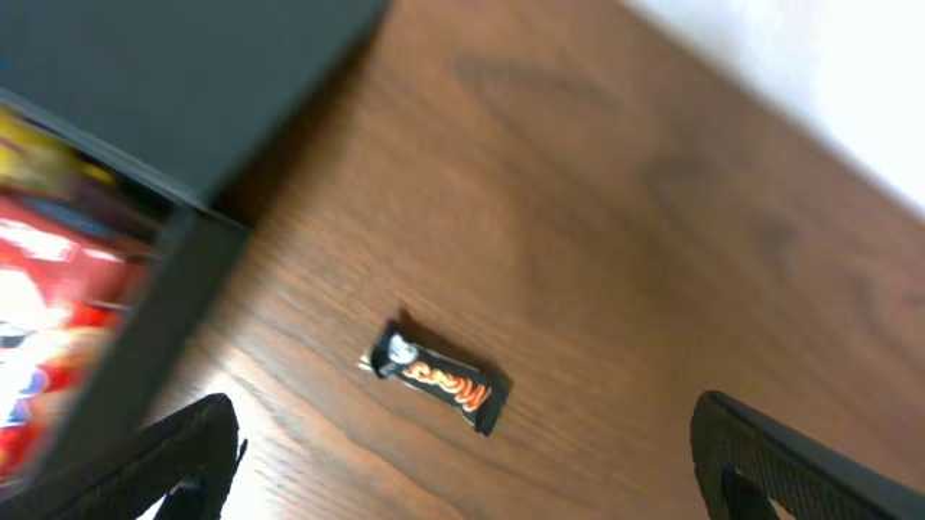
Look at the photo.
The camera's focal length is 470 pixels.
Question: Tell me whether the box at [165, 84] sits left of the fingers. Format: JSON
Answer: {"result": true}

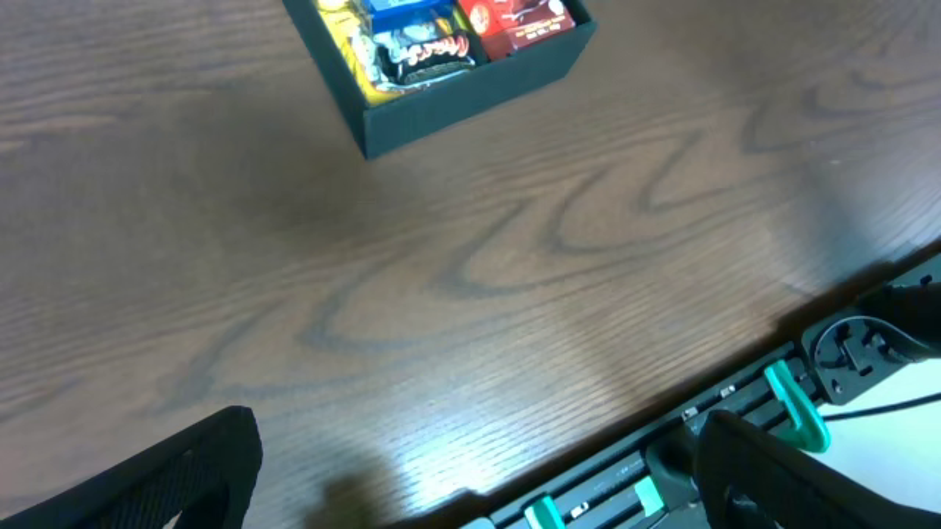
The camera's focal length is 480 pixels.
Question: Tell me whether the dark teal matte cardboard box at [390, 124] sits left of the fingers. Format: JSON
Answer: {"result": true}

